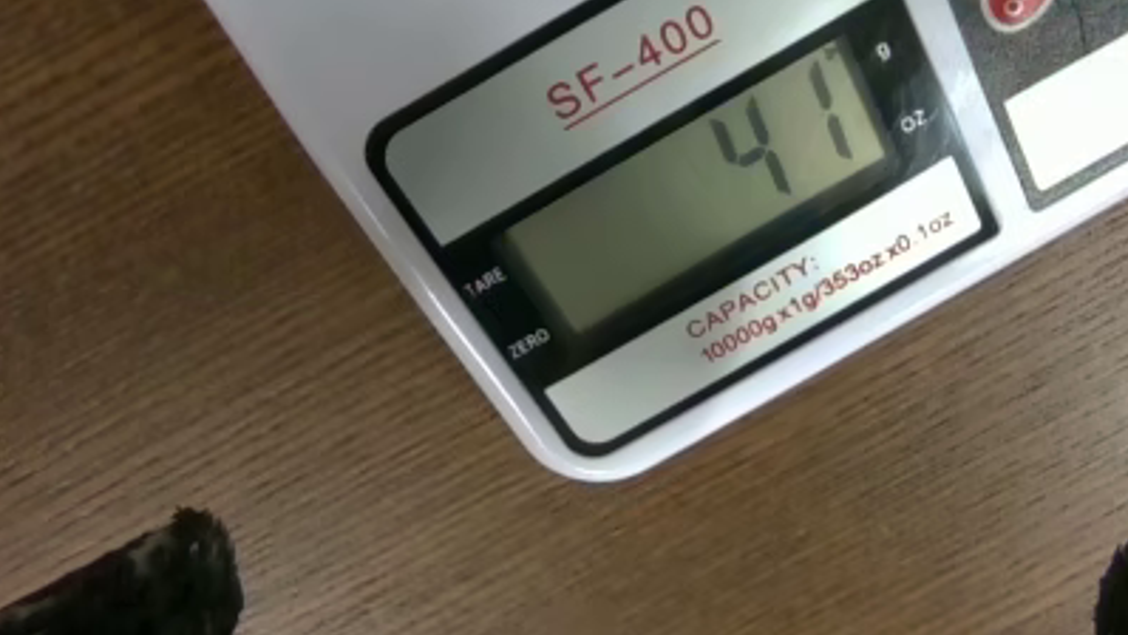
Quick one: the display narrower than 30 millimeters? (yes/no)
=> yes
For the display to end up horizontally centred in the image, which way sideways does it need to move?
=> left
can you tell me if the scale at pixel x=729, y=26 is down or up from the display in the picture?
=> up
